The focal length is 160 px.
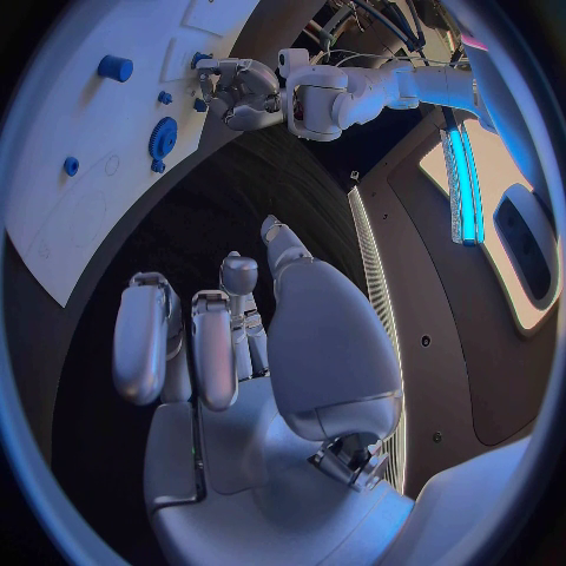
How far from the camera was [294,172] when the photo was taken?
5.335ft

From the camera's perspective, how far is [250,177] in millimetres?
1099

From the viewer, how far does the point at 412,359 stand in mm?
1031

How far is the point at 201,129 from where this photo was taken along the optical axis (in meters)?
0.288

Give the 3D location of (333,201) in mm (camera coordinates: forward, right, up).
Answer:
(2044, 763, 924)

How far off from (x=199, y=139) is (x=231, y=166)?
0.787 metres

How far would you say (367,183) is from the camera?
7.575 feet

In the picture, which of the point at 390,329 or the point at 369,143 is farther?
the point at 369,143

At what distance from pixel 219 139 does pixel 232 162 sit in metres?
0.691

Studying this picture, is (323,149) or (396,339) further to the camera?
(323,149)

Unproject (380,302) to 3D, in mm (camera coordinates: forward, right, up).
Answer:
(1518, 1103, -168)

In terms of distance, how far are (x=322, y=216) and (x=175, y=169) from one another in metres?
1.553

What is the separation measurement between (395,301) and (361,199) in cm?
161.6

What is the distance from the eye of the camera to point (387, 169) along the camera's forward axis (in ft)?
6.383

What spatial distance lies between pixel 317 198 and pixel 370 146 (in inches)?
61.53

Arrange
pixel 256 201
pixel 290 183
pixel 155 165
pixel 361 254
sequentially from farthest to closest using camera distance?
pixel 361 254 → pixel 290 183 → pixel 256 201 → pixel 155 165

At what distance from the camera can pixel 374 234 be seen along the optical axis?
1886 millimetres

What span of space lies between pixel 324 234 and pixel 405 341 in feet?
3.714

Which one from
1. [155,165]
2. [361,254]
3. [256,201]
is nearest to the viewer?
[155,165]

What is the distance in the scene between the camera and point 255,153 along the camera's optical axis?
4.207ft

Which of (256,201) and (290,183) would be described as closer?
(256,201)

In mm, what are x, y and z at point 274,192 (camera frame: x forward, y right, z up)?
(1211, -37, 588)

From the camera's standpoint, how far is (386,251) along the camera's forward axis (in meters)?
1.645
